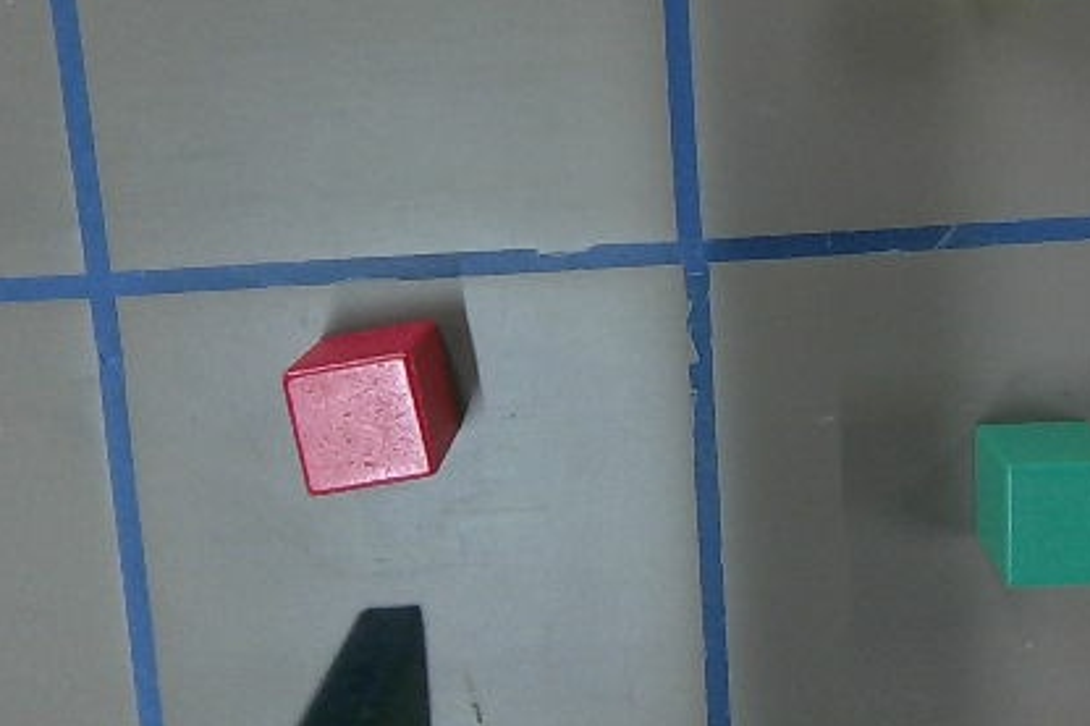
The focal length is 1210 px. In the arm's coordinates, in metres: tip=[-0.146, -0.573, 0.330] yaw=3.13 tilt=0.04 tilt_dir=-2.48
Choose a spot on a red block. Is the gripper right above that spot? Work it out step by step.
Red block: pixel (375, 402)
Spot straight below the gripper: (704, 260)
Offset right in the picture ≈ -0.124 m
Offset up in the picture ≈ -0.042 m
Picture right, in the arm's axes = (cos(yaw), sin(yaw)) = (cos(3.13), sin(3.13)) = (-1.000, 0.012)
Picture up, in the arm's axes = (-sin(yaw), cos(yaw)) = (-0.012, -1.000)
Move = offset right * picture right + offset up * picture up = -0.124 * (-1.000, 0.012) + (-0.042) * (-0.012, -1.000) = (0.125, 0.041) m
Target = tip + move = (-0.146, -0.573) + (0.125, 0.041) = (-0.021, -0.532) m
Length of the move = sqrt(0.125^2 + 0.041^2) = 0.132 m
Lined up (within 0.02 m)? 0.132 >= 0.02, so no
